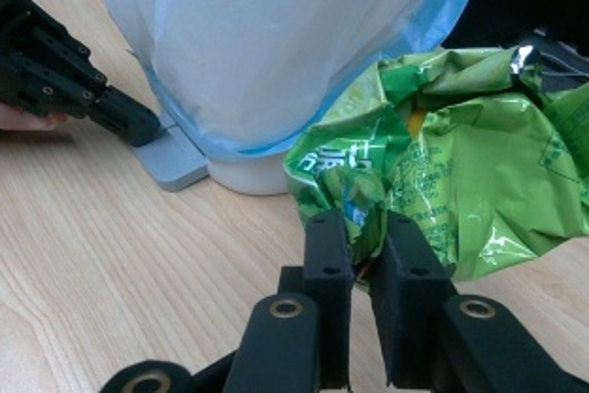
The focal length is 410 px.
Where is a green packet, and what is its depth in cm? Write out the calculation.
Location: (510, 163)
Endpoints: (480, 50), (485, 273)
Apparent size = sqrt((485 - 480)**2 + (273 - 50)**2) = 223 px
True size ~ 6.7 cm
Distance = focal length * true size / apparent size = 410 * 6.7 / 223 = 12.3 cm
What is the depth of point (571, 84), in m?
1.644
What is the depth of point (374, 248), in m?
0.104
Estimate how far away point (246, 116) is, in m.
0.221
